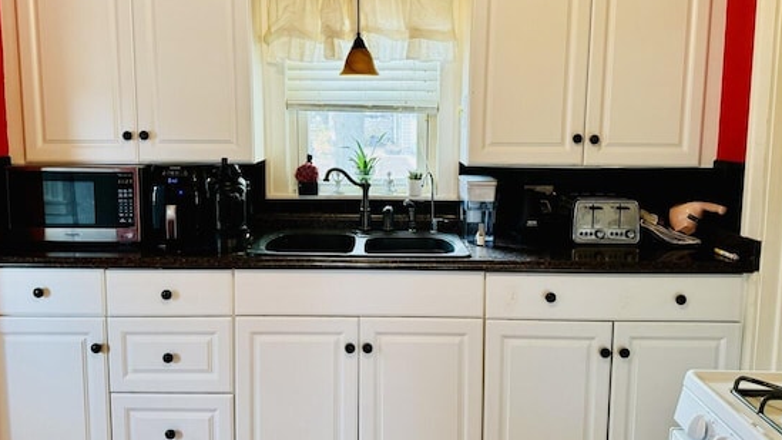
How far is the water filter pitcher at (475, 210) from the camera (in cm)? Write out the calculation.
Edges: (480, 175), (476, 245)
Real span ~ 28.5 cm
Apparent span = sqrt((480 - 476)**2 + (245 - 175)**2) = 70 px
Focal length ~ 590 px
Depth = focal length * real span / apparent span = 590 * 28.5 / 70 = 240.2 cm
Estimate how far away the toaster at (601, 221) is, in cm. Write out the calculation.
Edges: (571, 220), (640, 220)
Real span ~ 26.7 cm
Apparent span = 640 - 571 = 69 px
Depth = focal length * real span / apparent span = 590 * 26.7 / 69 = 228.3 cm
